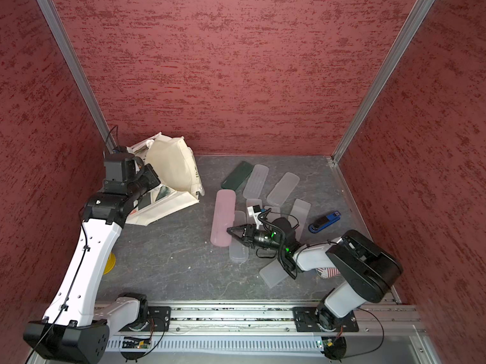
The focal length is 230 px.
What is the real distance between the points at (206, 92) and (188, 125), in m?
0.194
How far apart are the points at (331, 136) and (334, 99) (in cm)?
21.5
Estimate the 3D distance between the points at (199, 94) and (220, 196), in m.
0.447
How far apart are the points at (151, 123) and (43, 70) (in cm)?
44.0
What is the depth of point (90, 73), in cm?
92.0
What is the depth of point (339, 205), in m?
1.046
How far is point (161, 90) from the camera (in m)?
0.966
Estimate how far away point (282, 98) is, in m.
0.994
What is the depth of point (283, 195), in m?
1.067
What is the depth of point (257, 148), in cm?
123.0
